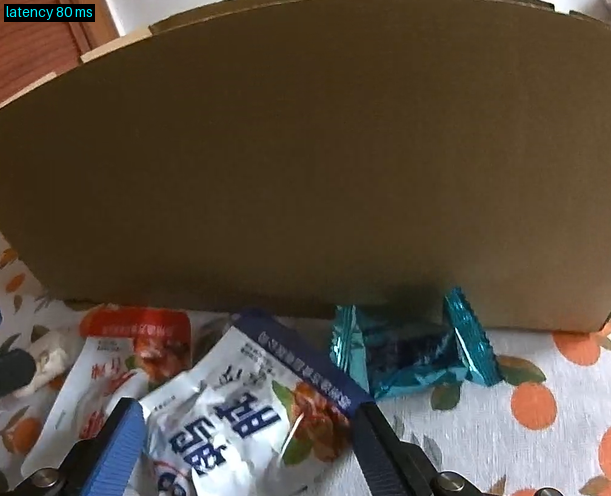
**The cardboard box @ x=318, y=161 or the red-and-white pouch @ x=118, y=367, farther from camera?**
the red-and-white pouch

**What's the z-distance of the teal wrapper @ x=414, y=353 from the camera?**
about 12.3 cm

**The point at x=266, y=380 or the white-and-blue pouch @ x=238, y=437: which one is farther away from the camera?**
the point at x=266, y=380

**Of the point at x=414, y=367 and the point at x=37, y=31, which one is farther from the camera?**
the point at x=37, y=31

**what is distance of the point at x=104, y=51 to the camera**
about 22.9 cm

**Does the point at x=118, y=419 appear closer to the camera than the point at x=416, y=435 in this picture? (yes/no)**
yes

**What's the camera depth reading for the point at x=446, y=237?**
about 11.5 cm

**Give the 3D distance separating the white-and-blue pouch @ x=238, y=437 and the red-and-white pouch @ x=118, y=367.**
about 6.6 cm

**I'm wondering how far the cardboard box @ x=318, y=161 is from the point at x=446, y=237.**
about 4.7 cm

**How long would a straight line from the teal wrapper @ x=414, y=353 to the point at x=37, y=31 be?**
about 109.9 cm

